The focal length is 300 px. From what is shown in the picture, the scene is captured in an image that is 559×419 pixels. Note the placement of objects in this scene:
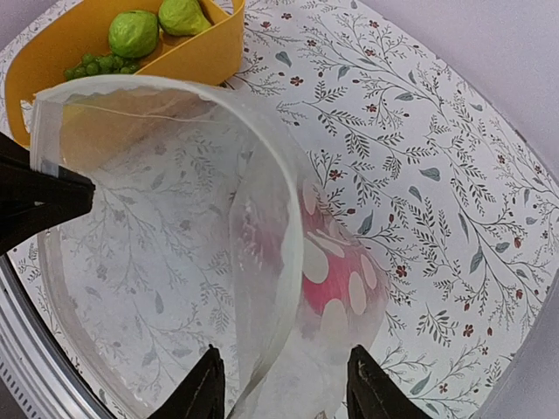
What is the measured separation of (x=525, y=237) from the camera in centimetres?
33.3

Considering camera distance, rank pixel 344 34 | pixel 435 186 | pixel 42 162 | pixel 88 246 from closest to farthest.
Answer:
pixel 42 162 < pixel 88 246 < pixel 435 186 < pixel 344 34

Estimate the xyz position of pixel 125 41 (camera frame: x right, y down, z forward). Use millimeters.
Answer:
(-210, -225, 322)

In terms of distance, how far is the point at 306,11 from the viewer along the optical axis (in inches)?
16.42

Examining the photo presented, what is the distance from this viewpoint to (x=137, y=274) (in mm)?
309

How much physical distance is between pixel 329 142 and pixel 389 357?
0.266 metres

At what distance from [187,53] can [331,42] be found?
0.779ft

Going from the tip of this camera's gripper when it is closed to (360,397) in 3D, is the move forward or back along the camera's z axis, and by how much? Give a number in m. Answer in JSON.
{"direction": "back", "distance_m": 0.018}

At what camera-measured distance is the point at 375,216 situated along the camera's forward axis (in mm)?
335

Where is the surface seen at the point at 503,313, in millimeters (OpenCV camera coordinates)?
(301, 144, 306)

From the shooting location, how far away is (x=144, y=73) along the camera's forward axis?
249 mm

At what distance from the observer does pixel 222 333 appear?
0.298 meters

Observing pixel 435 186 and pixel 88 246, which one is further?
pixel 435 186

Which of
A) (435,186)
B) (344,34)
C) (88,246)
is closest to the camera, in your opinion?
(88,246)

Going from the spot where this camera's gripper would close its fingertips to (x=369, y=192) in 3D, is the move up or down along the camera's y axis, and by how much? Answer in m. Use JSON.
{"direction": "up", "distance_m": 0.070}

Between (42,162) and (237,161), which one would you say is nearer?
(42,162)

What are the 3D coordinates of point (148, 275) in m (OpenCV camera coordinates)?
(-0.151, 0.077, 0.310)

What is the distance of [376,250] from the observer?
1.066 feet

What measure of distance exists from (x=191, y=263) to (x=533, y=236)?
0.478 metres

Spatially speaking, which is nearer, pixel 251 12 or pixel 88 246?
pixel 88 246

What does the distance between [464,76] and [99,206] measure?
1.929ft

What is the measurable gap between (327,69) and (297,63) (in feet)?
0.140

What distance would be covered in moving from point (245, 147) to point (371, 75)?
21.2 centimetres

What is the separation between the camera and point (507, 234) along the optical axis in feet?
1.095

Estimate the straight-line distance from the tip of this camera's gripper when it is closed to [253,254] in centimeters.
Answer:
22.0

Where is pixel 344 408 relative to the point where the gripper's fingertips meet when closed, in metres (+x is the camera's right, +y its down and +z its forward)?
(0.071, 0.173, 0.184)

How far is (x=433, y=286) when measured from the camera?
1.035 ft
